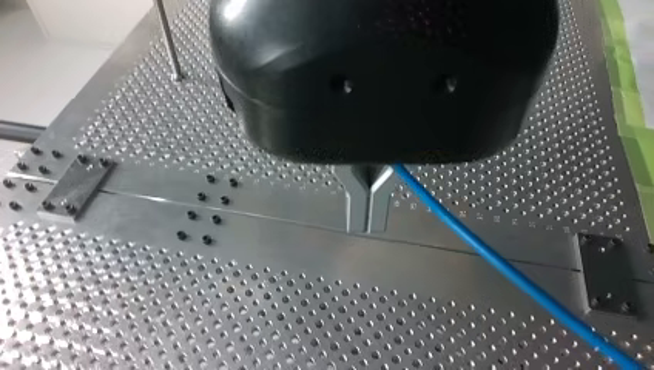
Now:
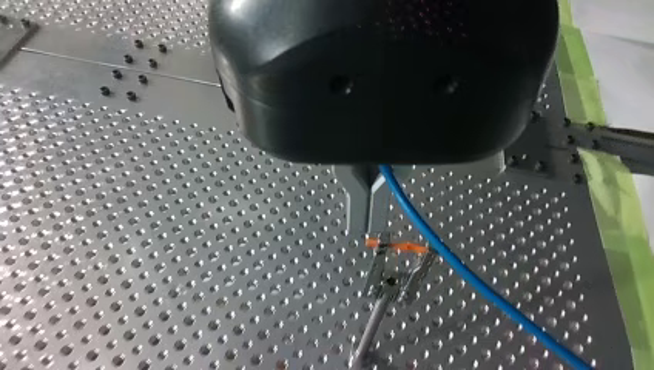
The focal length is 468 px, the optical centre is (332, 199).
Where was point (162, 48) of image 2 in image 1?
[233, 182]
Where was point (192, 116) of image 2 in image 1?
[264, 259]
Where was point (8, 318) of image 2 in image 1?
out of view
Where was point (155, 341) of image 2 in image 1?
out of view
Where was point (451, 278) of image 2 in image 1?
out of view
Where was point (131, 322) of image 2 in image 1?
out of view
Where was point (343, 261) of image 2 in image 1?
out of view
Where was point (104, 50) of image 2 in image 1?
[177, 186]
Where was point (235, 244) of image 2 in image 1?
out of view
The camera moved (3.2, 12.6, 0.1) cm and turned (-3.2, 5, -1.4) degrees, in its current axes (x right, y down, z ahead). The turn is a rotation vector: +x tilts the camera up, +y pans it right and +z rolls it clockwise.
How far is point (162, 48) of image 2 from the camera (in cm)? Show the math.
Match in image 1: (233, 182)
Lens distortion: small
Corrected for the turn = (233, 182) rotated by (3.2, -5, 1.4) degrees = (190, 152)
Shift in y = 152 - 48 = 104 px
Pixels from centre = 152 - 199 = -47 px
Depth = (focal length × move down - pixels from centre × move ahead) / shift = (468 × 12.6 - (-47) × 0.1) / 104 = (5896.8 - (-4.7)) / 104 = 5901.5 / 104 = 56.7 cm
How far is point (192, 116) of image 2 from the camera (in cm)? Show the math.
Match in image 1: (264, 259)
Lens distortion: small
Corrected for the turn = (264, 259) rotated by (3.2, -5, 1.4) degrees = (221, 231)
Shift in y = 231 - 116 = 115 px
Pixels from centre = 231 - 199 = 32 px
Depth = (focal length × move down - pixels from centre × move ahead) / shift = (468 × 12.6 - 32 × 0.1) / 115 = (5896.8 - 3.2) / 115 = 5893.6 / 115 = 51.2 cm
